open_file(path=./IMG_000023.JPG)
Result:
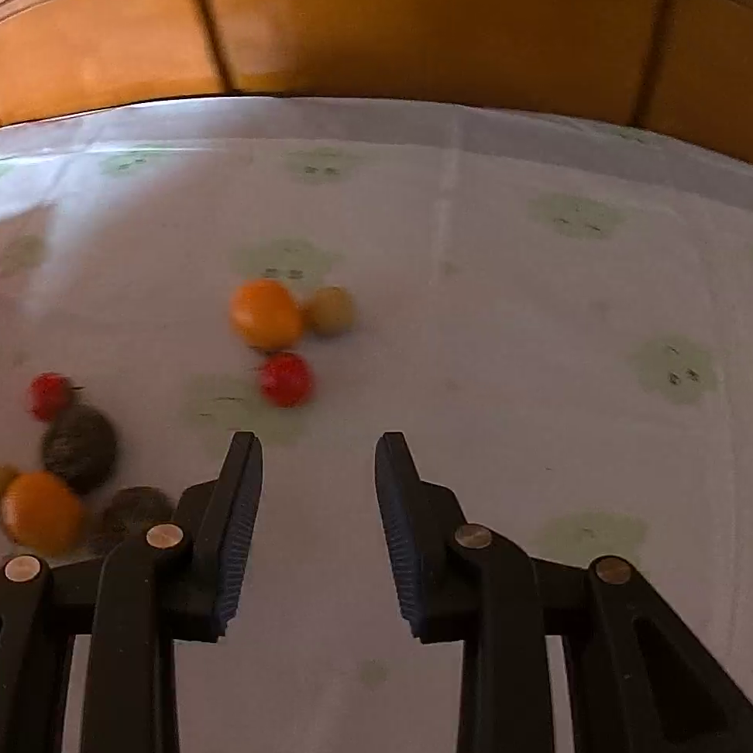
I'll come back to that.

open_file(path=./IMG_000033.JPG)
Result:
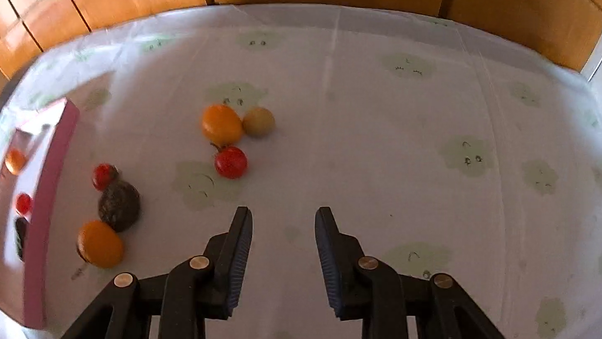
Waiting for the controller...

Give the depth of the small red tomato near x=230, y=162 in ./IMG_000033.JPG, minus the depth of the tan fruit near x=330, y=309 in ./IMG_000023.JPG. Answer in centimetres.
-4.2cm.

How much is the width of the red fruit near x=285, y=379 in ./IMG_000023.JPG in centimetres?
Approximately 2.5cm.

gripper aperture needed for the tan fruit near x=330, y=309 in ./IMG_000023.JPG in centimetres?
Approximately 2.6cm.

